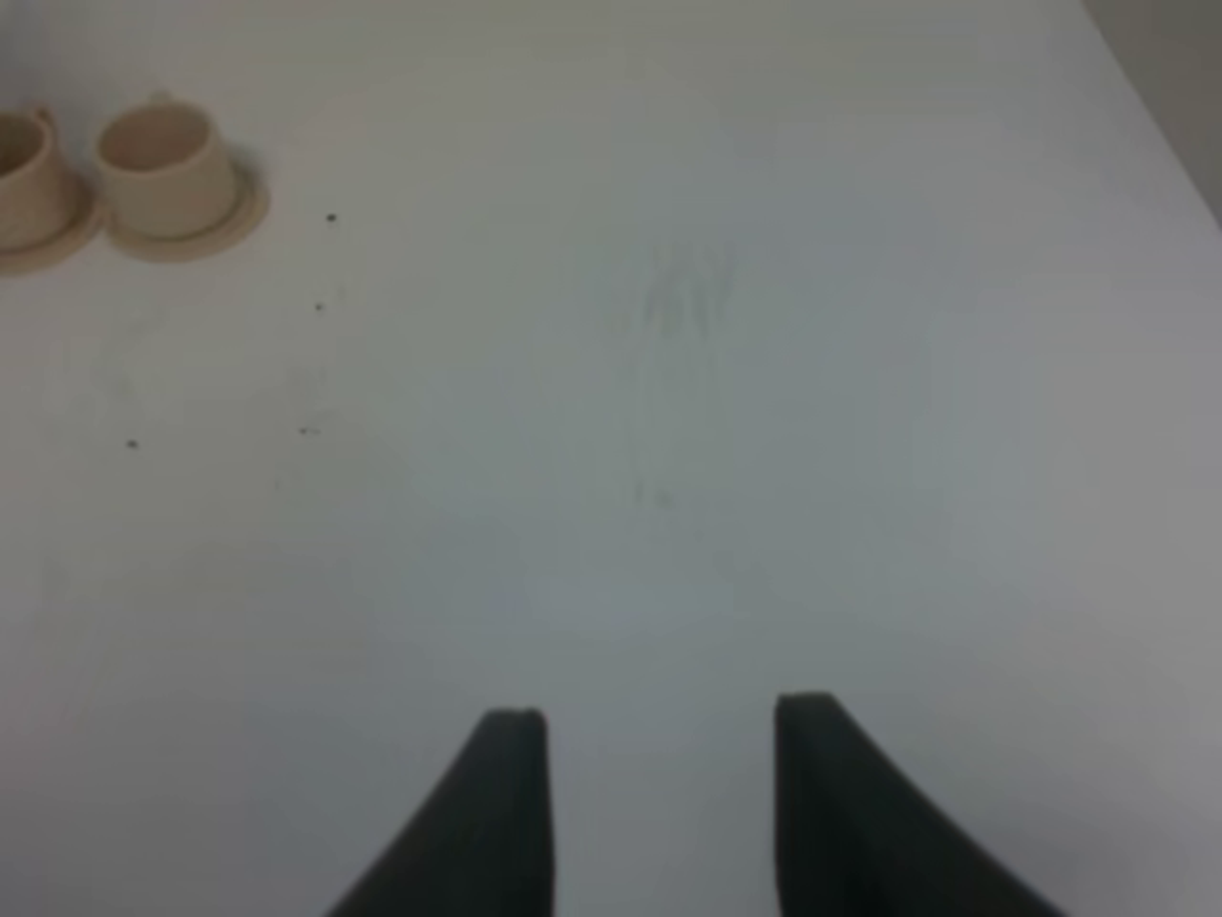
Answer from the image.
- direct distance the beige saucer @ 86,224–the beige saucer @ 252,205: 73 mm.
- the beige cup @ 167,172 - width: 55 mm.
